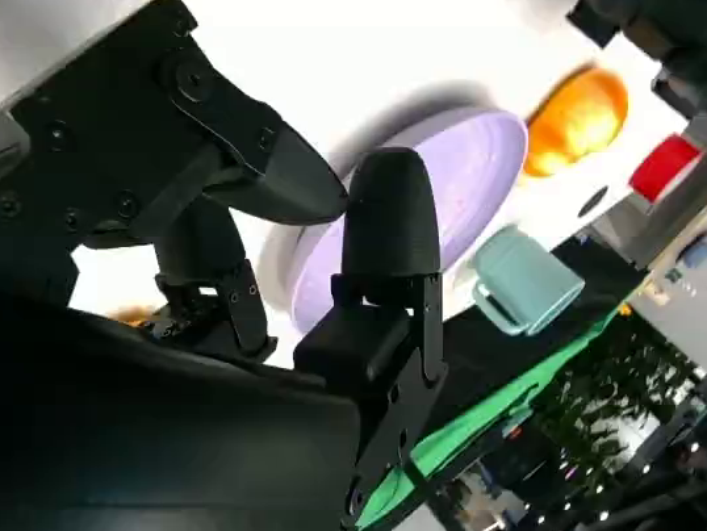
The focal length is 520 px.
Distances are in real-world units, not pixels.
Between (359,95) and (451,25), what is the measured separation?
0.186ft

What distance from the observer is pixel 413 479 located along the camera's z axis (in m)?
0.833

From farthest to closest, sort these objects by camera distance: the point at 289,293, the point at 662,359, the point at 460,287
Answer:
the point at 662,359
the point at 460,287
the point at 289,293

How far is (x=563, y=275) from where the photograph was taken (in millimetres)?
504

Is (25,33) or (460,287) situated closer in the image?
(25,33)

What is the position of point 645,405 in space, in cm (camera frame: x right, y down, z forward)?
(213.6, 102.4, 363.8)

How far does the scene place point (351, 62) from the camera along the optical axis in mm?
223

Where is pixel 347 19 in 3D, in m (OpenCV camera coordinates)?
(-0.002, -0.097, 0.204)

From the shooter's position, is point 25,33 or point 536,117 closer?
point 25,33

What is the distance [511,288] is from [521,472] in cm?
304.3

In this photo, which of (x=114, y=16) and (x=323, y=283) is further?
(x=323, y=283)

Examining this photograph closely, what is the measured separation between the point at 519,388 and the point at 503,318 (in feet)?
1.971

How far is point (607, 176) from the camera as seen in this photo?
0.657m

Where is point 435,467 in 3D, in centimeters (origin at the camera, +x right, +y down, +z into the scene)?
(16.3, 40.0, 100.0)

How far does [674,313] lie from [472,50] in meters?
2.772

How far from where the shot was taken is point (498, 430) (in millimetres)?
1381

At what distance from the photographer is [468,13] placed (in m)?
0.248

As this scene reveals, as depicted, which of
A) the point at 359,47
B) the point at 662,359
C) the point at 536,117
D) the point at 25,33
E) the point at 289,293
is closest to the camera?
the point at 25,33

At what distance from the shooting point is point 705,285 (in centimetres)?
235.1

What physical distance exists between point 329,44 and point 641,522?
5.186 meters

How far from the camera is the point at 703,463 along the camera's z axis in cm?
377.4

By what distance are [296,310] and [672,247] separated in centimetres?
211.7

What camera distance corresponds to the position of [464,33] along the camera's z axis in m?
0.258
